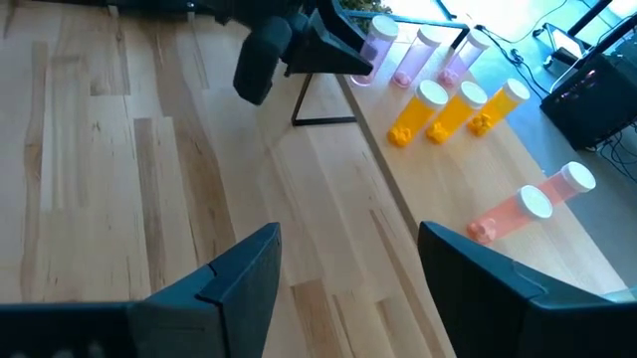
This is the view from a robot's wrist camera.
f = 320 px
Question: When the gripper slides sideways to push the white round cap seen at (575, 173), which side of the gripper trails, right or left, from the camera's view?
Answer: left

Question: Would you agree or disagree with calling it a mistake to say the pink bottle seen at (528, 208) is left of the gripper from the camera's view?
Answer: agree

